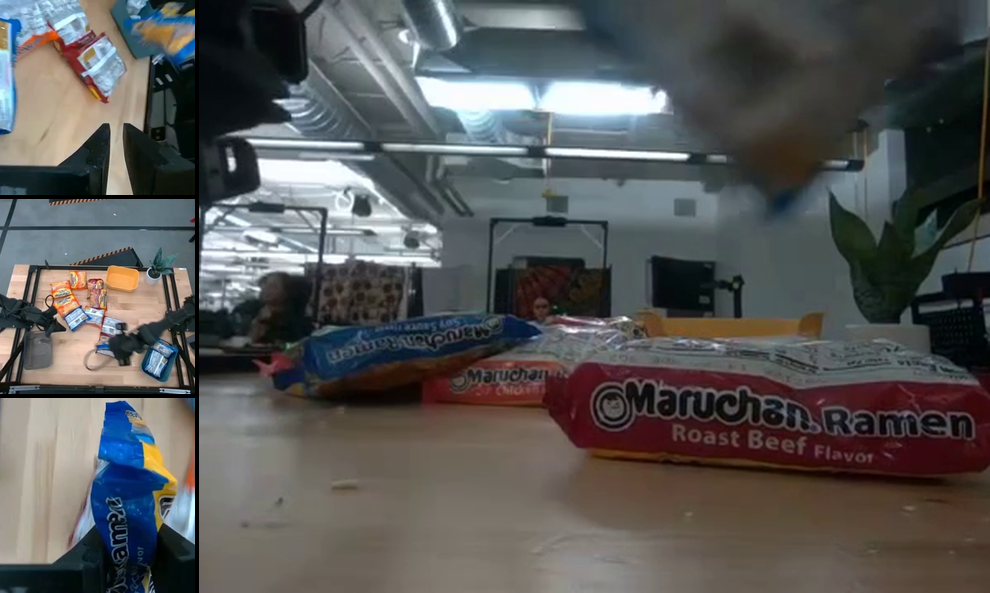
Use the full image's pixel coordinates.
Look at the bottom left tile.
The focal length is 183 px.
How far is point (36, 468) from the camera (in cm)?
28.3
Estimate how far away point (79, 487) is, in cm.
28.5
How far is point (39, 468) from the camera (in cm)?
28.3
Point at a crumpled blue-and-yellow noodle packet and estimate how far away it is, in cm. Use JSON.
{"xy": [135, 493], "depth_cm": 6.6}
